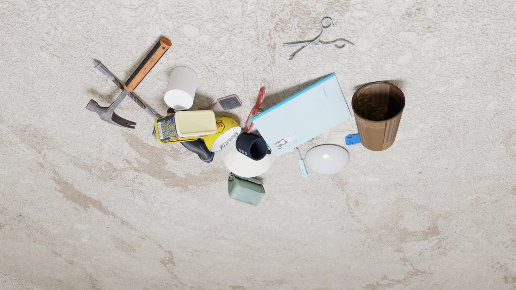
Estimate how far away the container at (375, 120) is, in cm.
101.8
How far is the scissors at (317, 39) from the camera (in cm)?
89.7
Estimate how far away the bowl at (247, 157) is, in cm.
124.4
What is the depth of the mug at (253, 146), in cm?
113.5
